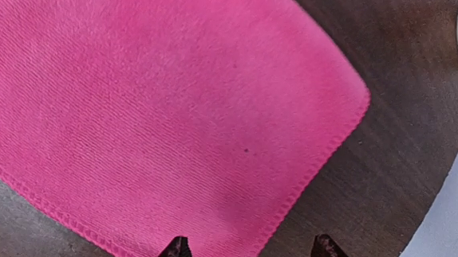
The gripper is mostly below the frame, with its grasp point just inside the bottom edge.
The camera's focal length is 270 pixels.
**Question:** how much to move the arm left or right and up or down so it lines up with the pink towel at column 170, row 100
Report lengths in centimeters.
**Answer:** left: 3.4 / up: 4.5

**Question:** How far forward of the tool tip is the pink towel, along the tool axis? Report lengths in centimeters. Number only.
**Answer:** 3.8

